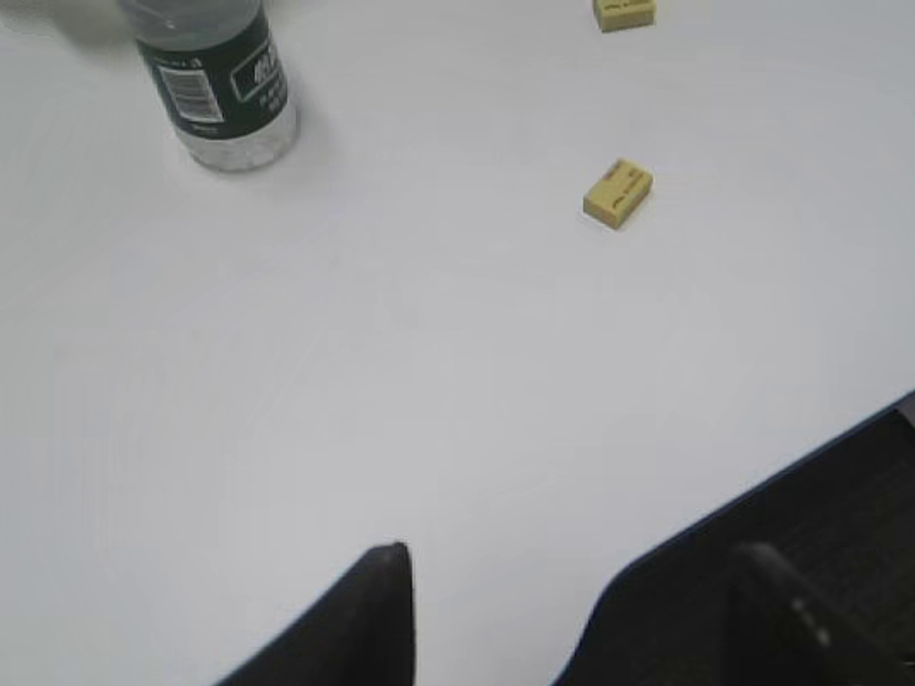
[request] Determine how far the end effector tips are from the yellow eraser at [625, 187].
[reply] 31.6 cm
